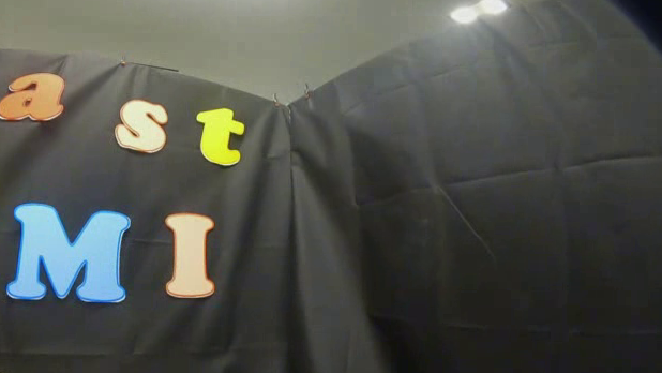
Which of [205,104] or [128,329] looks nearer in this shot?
[128,329]

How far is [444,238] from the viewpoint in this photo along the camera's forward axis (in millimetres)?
814

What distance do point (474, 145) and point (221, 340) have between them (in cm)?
98.6

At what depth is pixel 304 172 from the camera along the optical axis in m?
1.323

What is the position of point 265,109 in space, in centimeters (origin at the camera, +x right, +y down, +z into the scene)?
(-26.6, -39.2, 148.4)

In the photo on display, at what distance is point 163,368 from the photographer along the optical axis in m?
0.769

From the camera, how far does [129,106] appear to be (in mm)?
1027

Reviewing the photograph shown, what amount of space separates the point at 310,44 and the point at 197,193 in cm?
139.8

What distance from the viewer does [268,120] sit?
1454 mm

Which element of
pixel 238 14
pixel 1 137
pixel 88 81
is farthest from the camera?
pixel 238 14

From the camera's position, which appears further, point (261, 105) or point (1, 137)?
point (261, 105)

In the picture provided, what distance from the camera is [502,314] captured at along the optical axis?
0.635m

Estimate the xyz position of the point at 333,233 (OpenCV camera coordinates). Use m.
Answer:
(0.009, 0.169, 1.112)

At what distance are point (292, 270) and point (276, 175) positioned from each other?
424 millimetres

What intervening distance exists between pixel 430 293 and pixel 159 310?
2.488ft

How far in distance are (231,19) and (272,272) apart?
5.590 feet

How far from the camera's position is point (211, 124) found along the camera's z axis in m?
1.248

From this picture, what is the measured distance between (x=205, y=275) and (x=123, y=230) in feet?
0.998

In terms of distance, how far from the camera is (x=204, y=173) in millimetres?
1143

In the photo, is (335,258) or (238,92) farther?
(238,92)

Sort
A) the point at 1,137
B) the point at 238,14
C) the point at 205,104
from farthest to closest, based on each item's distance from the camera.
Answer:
the point at 238,14
the point at 205,104
the point at 1,137

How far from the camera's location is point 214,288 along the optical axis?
0.988 m

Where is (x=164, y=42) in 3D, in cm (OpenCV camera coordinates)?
(-84.7, -102.3, 169.6)
